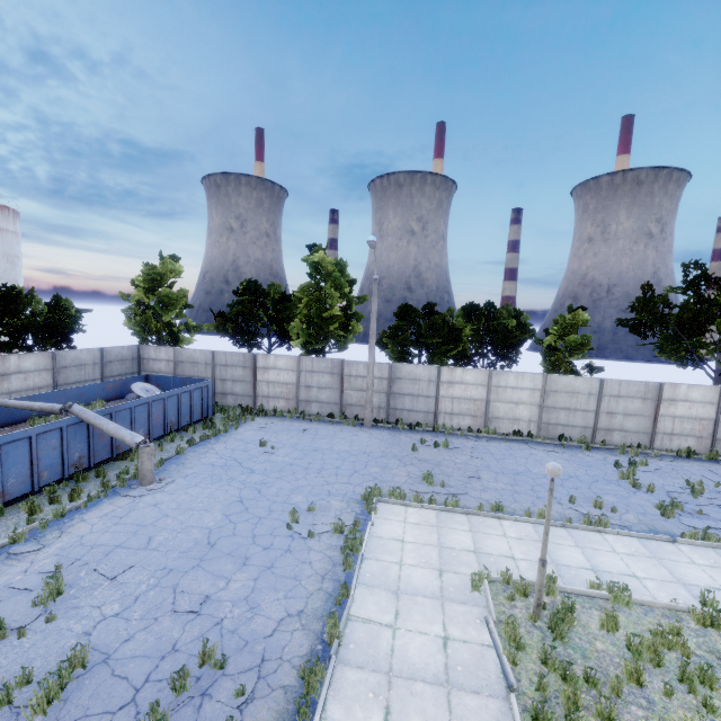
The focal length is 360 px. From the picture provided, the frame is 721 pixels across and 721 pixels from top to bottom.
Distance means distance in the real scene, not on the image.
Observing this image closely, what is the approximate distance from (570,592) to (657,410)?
15.7 meters

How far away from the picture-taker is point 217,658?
21.4 feet

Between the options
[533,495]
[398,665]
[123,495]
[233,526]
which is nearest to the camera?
[398,665]

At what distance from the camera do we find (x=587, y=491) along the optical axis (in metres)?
14.1

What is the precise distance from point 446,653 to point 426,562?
2595mm

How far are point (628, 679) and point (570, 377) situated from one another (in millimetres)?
15897

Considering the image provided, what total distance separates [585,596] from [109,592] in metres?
10.8

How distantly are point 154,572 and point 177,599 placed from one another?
1.24 m

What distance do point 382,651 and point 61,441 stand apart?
40.3 ft

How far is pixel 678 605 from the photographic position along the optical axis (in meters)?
8.20

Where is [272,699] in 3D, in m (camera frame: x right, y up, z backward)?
(-1.44, -5.52, -5.88)

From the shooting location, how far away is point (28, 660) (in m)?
6.24

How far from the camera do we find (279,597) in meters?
8.00

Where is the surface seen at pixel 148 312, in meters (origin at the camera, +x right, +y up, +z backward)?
(-14.84, 3.35, -25.19)

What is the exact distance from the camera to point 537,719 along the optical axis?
18.7 feet

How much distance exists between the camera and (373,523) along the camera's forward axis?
11.0 m

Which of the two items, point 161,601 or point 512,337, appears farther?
point 512,337

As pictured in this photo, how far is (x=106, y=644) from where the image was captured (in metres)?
6.66

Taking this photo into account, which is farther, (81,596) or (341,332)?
(341,332)

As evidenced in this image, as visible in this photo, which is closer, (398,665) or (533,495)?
(398,665)

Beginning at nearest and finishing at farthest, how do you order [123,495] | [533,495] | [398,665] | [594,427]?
[398,665] → [123,495] → [533,495] → [594,427]

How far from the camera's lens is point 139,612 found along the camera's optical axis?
742cm

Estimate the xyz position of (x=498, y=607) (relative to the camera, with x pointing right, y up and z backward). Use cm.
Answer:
(308, -551, -804)
